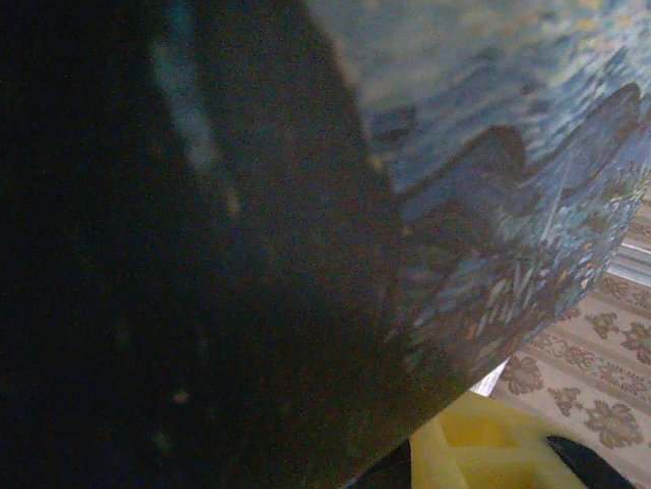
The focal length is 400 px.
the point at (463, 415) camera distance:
6.7 cm
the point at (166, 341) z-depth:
3.7 cm
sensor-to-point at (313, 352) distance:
4.6 cm
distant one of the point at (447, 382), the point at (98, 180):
the point at (447, 382)
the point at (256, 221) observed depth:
3.8 cm
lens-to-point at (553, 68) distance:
5.3 cm
